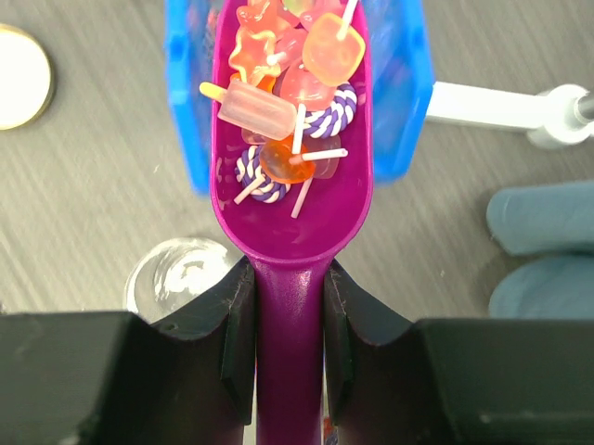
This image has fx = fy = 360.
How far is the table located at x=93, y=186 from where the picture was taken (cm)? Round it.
32 centimetres
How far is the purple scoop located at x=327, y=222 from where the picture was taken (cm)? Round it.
13 centimetres
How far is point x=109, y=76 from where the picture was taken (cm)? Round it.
33 centimetres
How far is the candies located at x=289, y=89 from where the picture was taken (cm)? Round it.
13 centimetres
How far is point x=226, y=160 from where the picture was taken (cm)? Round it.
13 centimetres
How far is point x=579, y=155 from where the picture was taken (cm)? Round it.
37 centimetres
